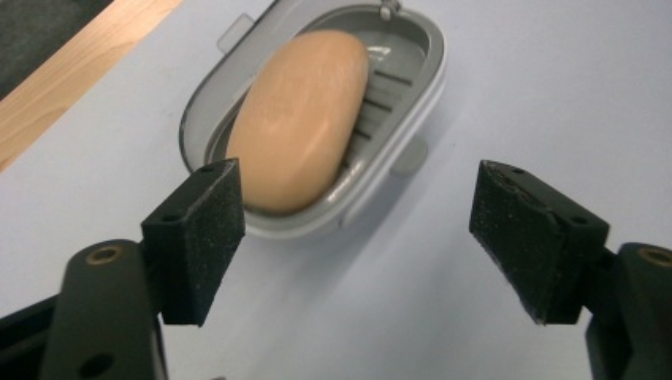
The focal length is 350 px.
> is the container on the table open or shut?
open
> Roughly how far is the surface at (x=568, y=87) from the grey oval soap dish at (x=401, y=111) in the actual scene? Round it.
12 cm
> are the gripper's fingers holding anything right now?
no, there's nothing between the gripper's fingers.
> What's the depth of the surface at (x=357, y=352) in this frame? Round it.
17 cm
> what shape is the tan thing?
it's a rounded, elongated oval.
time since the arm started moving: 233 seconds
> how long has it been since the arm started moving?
it's been 233 seconds since the arm started moving.
